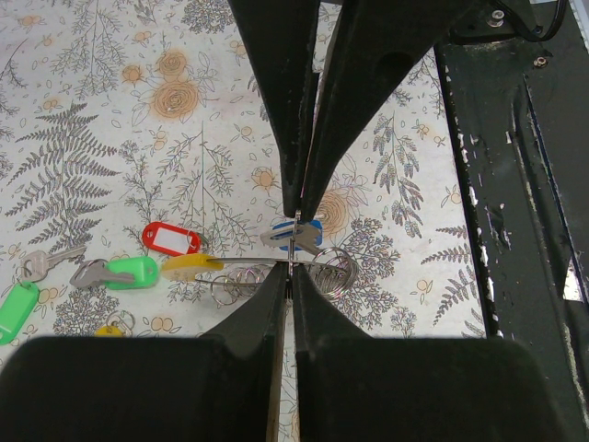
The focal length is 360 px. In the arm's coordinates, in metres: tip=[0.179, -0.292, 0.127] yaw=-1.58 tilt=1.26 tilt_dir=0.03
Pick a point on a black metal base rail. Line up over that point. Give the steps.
Black metal base rail: pixel (515, 231)
Spot straight below the gripper: (304, 310)
Error right in the image: about 0.155 m
Error up in the image: about 0.054 m
Image right, in the arm's axes = (cos(yaw), sin(yaw)) = (cos(-1.58), sin(-1.58)) = (-0.009, -1.000)
Image up, in the arm's axes = (-sin(yaw), cos(yaw)) = (1.000, -0.009)
Move = error right * image right + error up * image up = 0.155 * (-0.009, -1.000) + 0.054 * (1.000, -0.009) = (0.053, -0.155) m
Target = tip + move = (0.179, -0.292) + (0.053, -0.155) = (0.232, -0.447) m
Distance to move = sqrt(0.053^2 + (-0.155)^2) = 0.164 m
Lined up already (within 0.02 m)? 0.164 >= 0.02, so no
